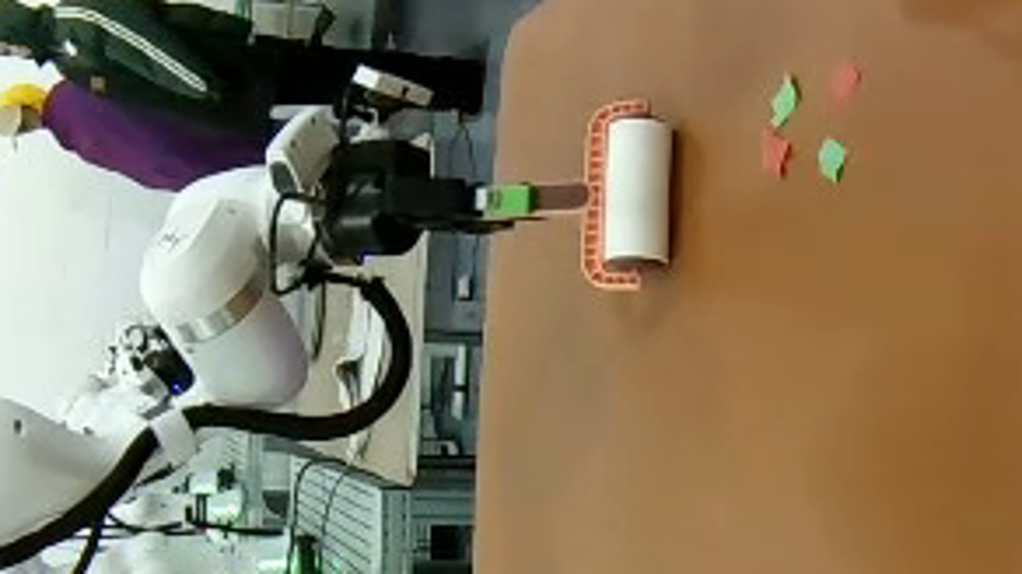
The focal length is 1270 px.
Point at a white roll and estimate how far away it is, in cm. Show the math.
Pixel: (642, 148)
Endpoints: (635, 264), (641, 117)
Size in the image = sqrt((641 - 635)^2 + (264 - 117)^2) = 147 px
Physical size: about 10.6 cm
Depth = focal length * physical size / size in the image = 1270 * 10.6 / 147 = 91.6 cm
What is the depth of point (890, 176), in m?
0.665
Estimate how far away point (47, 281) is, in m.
3.421
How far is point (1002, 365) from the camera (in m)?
0.585
